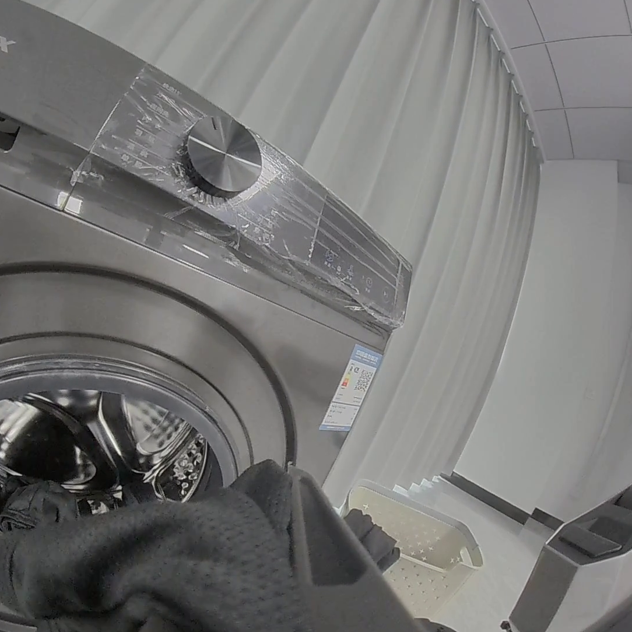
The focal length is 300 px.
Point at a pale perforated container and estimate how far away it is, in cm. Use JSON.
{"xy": [439, 549], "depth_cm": 68.4}
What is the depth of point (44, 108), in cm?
13.3
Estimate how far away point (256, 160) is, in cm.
21.4
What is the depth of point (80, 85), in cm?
14.4
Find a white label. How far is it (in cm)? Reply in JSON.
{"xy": [361, 368], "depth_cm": 36.2}
